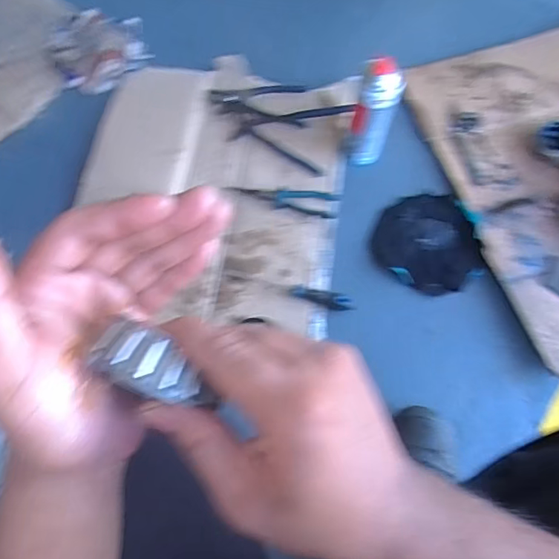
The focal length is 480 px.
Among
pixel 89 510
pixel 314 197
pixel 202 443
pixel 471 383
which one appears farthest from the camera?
pixel 314 197

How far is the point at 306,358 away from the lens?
0.669 ft

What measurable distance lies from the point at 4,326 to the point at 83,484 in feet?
0.27

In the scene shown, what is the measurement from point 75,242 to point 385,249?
0.69 metres

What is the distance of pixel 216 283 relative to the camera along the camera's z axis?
83.6 cm

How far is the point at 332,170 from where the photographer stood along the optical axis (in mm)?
929

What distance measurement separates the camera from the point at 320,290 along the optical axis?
820 millimetres

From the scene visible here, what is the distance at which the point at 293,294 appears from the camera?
81.6 cm

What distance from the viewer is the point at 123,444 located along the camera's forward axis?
0.23 meters

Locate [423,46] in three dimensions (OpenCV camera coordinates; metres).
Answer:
(0.418, -0.673, 1.400)

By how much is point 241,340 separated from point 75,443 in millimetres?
82

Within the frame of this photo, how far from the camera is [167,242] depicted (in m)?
0.24

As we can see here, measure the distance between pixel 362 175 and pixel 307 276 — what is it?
9.26 inches

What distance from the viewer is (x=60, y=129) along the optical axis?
0.95m

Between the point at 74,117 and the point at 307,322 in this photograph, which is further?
the point at 74,117

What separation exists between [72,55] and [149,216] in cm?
97.9

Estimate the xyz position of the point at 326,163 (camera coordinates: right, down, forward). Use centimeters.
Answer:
(9.0, -22.5, 93.4)

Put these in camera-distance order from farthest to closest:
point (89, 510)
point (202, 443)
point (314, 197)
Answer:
point (314, 197) → point (89, 510) → point (202, 443)

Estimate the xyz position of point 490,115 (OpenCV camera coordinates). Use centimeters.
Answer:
(42.8, -33.4, 98.3)

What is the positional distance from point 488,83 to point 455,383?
63.0 centimetres

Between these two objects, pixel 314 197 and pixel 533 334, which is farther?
pixel 314 197

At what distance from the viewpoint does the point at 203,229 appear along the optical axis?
0.797 feet

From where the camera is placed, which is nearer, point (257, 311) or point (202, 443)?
point (202, 443)
